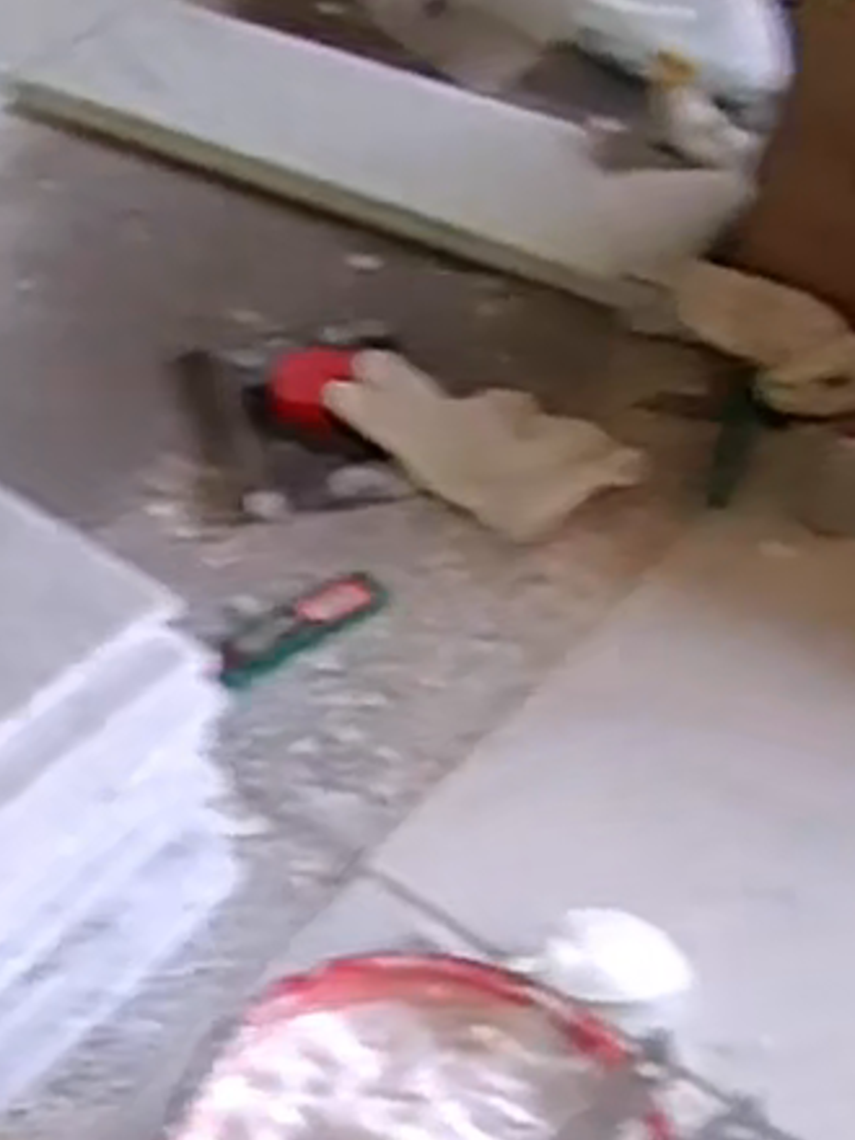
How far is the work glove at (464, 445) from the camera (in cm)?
98.0
